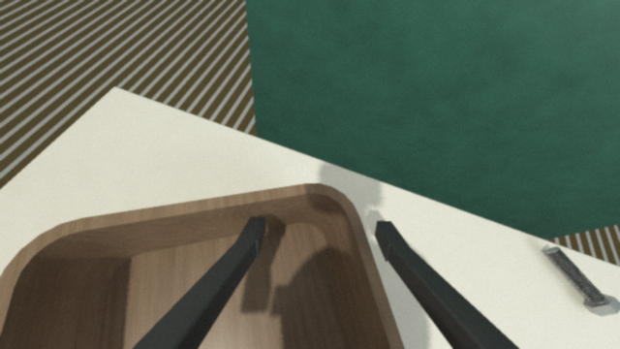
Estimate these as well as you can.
### I need the approach-axis distance from the fingertips to the bolt. [mm]
30 mm

### wrist camera vertical offset from the tool axis to the bolt
[mm]
down by 81 mm

### What distance separates the surface at x=182, y=236 from the camera? [mm]
157 mm

